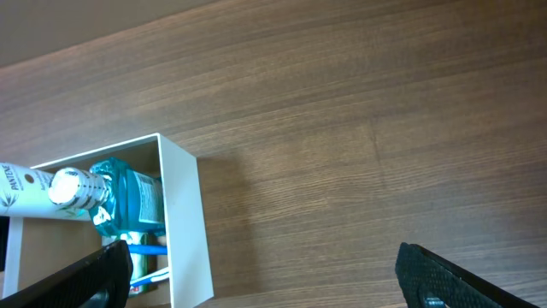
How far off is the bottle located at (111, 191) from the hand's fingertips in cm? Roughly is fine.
approximately 22cm
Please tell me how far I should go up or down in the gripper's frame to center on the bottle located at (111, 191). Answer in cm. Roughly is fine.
7cm down
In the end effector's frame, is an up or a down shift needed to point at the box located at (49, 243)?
down
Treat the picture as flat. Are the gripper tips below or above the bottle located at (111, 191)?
below
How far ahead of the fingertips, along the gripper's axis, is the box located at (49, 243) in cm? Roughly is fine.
approximately 19cm
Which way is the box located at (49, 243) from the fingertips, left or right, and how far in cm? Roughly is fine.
28cm to the left
